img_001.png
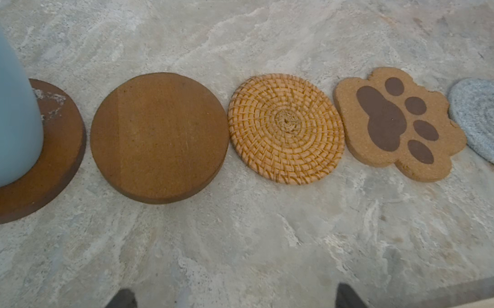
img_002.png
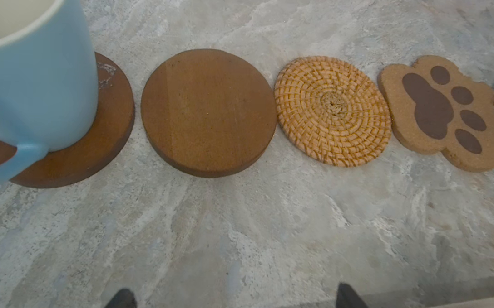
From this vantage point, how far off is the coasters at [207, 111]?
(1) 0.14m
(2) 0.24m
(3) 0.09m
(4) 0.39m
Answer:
(2)
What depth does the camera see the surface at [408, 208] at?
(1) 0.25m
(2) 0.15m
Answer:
(1)
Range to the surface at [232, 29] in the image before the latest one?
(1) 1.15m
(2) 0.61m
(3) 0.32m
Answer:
(3)
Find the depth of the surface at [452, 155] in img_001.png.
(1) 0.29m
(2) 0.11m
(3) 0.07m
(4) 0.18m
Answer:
(1)
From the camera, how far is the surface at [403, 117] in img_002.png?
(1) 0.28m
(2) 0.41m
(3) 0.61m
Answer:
(1)
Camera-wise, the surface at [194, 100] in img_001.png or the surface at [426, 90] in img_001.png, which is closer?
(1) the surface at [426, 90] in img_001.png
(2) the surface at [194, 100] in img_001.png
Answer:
(2)
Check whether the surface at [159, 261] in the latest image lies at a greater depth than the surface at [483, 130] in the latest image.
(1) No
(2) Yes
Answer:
(1)
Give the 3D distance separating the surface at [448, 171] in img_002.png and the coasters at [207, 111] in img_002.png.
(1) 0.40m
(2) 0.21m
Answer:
(2)
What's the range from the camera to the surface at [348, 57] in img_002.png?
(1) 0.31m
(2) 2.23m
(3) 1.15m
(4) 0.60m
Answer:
(1)
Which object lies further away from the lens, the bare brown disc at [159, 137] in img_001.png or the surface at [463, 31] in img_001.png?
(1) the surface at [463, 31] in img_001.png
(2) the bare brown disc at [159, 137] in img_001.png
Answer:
(1)
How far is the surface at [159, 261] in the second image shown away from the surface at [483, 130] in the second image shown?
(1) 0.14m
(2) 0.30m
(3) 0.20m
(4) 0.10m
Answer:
(2)
